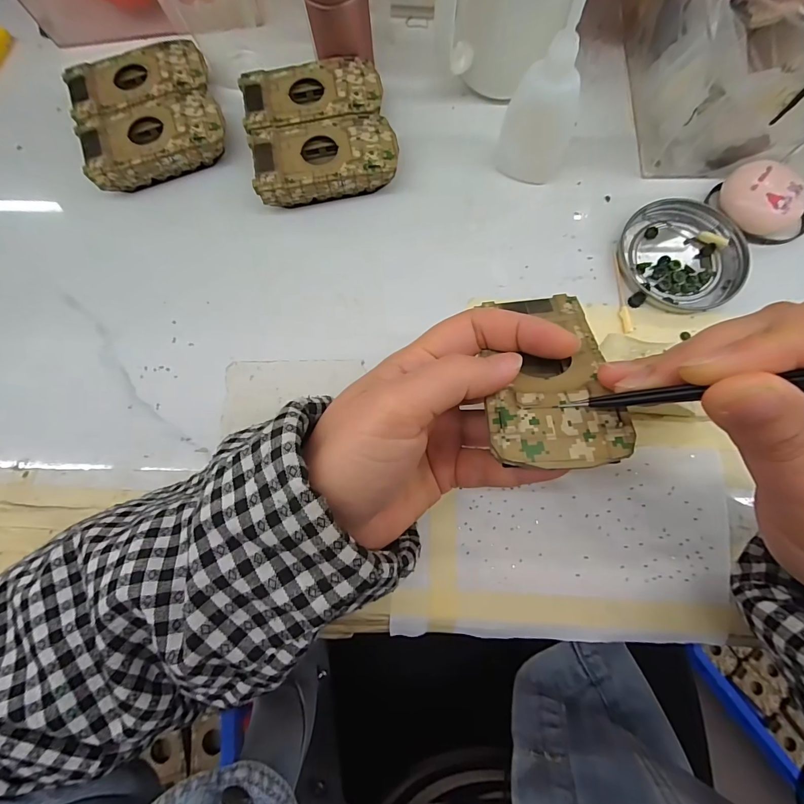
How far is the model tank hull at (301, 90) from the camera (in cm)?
28.3
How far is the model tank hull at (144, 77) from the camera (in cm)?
28.9
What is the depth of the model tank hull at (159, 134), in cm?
27.9
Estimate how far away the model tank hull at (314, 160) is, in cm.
27.3
